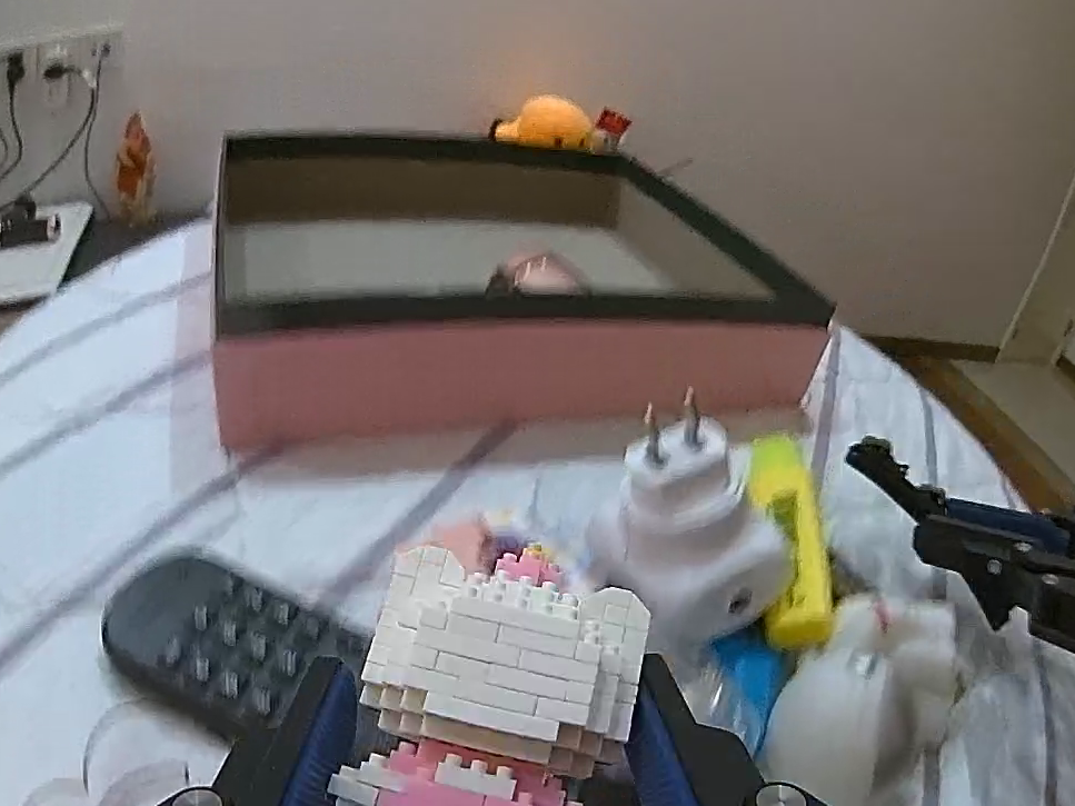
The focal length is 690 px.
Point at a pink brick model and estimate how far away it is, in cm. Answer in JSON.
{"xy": [506, 680], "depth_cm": 9.7}
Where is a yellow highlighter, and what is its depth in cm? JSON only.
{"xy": [796, 620], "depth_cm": 18.6}
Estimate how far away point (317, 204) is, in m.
0.397
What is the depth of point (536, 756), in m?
0.097
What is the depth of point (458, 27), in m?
1.117
